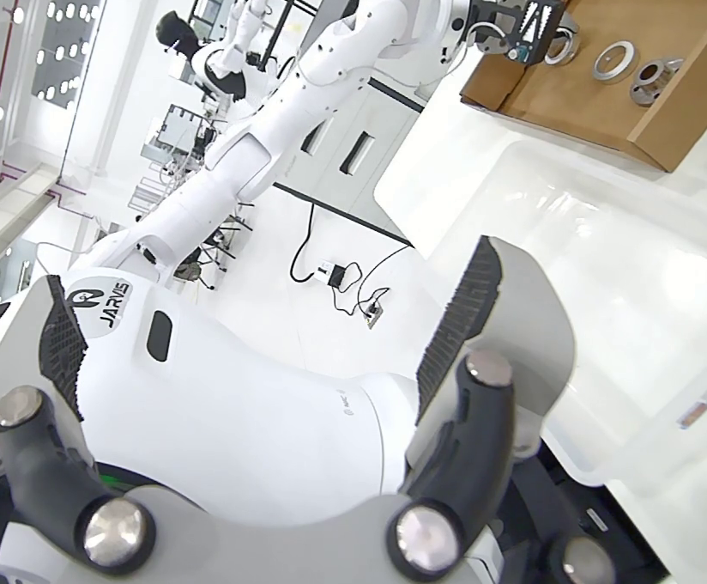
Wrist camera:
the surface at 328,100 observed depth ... 0.539 m
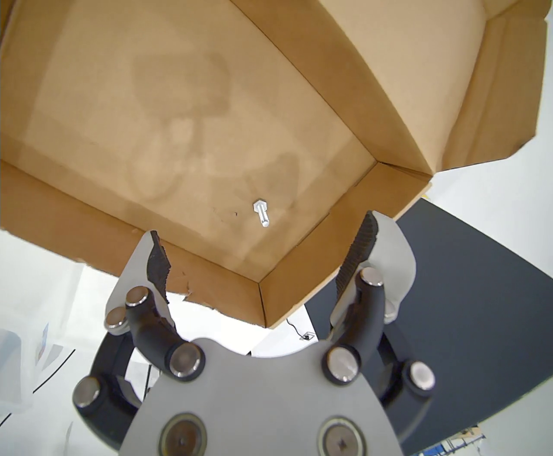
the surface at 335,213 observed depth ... 0.225 m
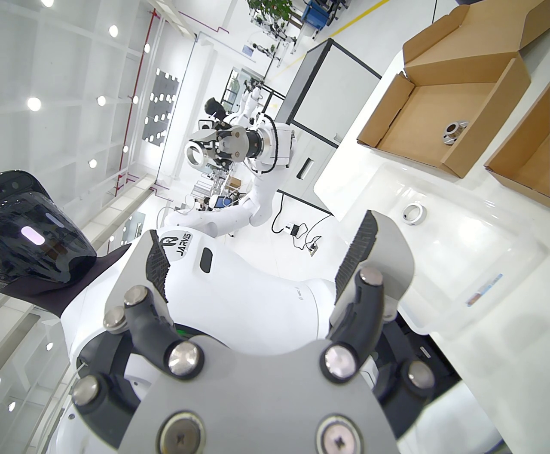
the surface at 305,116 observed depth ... 0.973 m
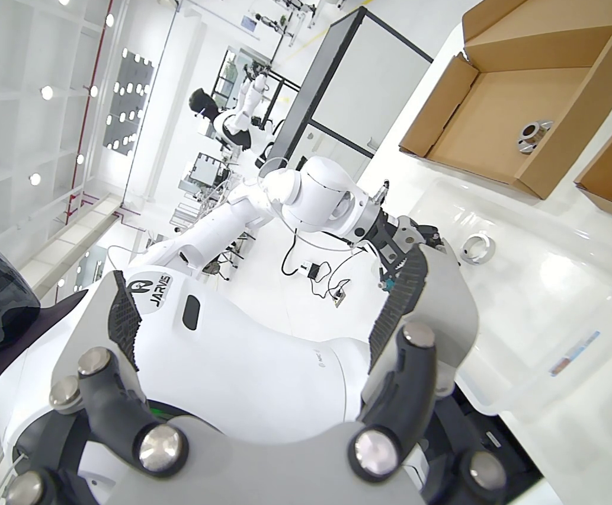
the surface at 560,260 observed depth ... 0.378 m
